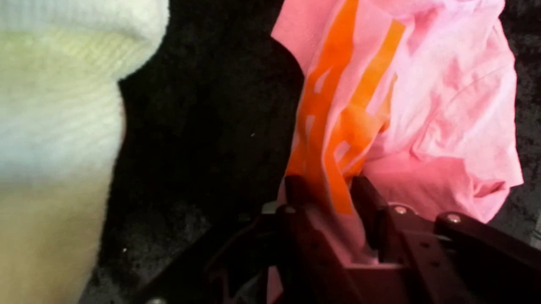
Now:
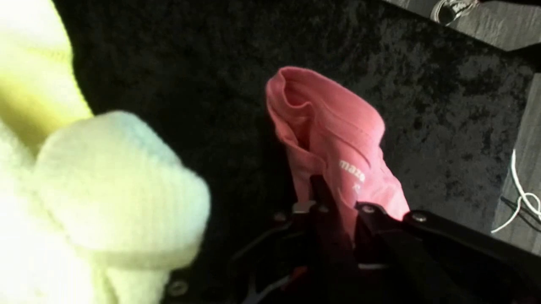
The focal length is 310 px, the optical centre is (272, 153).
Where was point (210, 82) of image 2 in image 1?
out of view
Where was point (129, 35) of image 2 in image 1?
out of view
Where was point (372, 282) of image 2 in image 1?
on the gripper
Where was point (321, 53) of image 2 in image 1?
out of view
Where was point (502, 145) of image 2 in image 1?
out of view
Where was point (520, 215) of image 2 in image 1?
out of view
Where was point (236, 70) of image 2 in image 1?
out of view
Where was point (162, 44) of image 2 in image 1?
out of view
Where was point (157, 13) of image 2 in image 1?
out of view
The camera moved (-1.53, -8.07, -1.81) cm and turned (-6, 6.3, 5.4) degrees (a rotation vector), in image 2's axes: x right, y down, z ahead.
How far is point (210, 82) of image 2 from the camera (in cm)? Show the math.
In image 1: out of view, so can't triangulate
Depth by eye ≈ 19.6 cm
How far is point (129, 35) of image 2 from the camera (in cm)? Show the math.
In image 1: out of view, so can't triangulate
Depth by eye ≈ 18.0 cm
